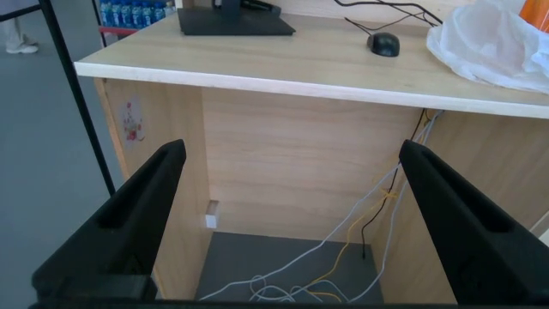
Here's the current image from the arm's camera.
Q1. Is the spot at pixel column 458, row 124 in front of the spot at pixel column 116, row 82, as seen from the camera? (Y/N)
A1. N

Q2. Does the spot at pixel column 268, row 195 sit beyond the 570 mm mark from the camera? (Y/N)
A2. Y

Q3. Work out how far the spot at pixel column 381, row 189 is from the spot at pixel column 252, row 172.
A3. about 481 mm

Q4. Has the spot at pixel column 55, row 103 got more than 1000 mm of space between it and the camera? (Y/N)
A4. Y

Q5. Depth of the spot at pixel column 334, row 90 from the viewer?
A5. about 365 mm

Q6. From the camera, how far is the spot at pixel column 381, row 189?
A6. about 1046 mm

